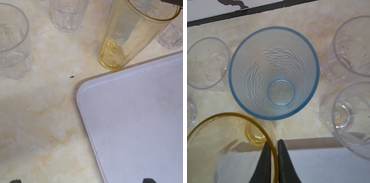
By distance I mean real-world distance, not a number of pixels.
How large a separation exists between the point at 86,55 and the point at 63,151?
18.2cm

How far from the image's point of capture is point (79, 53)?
0.328 metres

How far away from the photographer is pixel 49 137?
25.6cm

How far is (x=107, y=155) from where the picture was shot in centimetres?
26.1

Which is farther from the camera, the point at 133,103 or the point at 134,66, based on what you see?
the point at 134,66

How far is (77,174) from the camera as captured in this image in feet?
0.795

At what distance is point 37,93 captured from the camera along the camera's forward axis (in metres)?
0.281

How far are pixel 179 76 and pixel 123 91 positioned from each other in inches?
5.05

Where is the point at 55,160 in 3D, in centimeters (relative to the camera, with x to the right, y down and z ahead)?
(-5.7, 10.3, 24.4)

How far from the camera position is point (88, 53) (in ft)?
1.093

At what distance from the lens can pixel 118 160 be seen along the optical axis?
0.260 meters

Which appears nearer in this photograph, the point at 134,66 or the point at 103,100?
the point at 103,100

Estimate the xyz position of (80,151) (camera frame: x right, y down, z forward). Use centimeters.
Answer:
(-1.9, 9.2, 25.6)

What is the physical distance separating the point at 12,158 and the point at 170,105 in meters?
0.293

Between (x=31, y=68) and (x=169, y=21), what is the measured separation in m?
0.227

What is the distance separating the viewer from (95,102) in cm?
29.3

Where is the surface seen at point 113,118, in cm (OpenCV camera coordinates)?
(3.8, 4.6, 28.6)

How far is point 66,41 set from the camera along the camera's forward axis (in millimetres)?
335

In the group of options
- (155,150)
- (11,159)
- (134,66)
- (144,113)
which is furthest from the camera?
(134,66)

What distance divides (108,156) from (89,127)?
5.3 centimetres

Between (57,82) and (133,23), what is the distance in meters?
0.159

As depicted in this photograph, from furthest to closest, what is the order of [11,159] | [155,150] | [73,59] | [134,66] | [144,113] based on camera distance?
[134,66]
[73,59]
[144,113]
[155,150]
[11,159]
